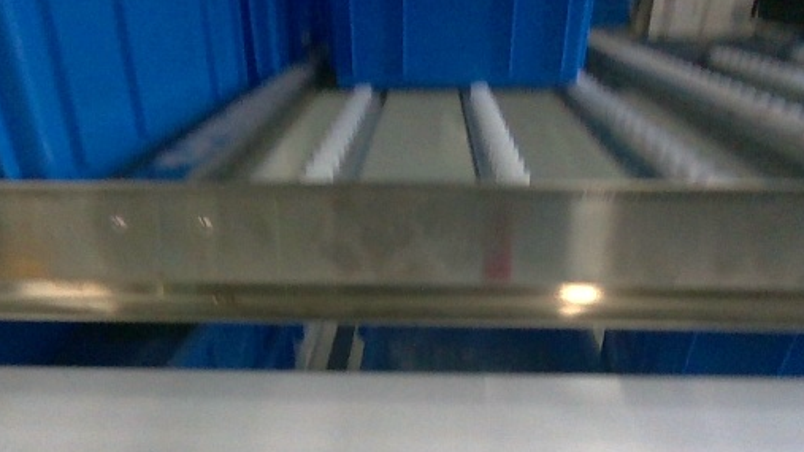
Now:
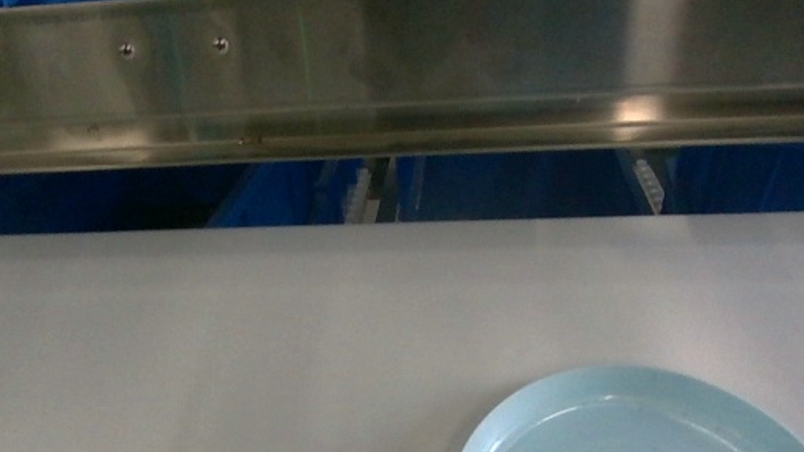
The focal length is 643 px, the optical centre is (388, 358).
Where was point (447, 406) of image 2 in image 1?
out of view
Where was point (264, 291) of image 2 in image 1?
[226, 435]
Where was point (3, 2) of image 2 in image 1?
[6, 172]
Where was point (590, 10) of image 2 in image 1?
[529, 217]
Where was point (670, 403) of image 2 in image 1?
out of view
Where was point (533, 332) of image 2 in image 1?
out of view
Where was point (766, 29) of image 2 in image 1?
[675, 241]
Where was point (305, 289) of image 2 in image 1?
[266, 435]
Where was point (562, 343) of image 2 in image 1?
out of view
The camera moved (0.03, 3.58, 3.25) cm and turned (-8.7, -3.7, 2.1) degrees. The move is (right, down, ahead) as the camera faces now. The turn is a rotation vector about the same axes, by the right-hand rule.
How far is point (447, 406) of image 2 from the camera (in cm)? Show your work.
Match in image 1: out of view, so can't triangulate
Estimated depth ≈ 36.9 cm
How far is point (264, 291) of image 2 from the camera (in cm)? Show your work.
Match in image 1: (226, 435)
Lens distortion: small
Corrected for the turn = (226, 435) rotated by (8.7, 3.7, -2.1) degrees = (272, 342)
Shift in y = 342 − 291 = 51 px
Pixels from centre = 342 − 358 = -16 px
Depth = (focal length × move down − pixels from centre × move ahead) / shift = (643 × 3.58 − (-16) × 3.25) / 51 = (2301.94 − (-52)) / 51 = 2353.94 / 51 = 46.2 cm
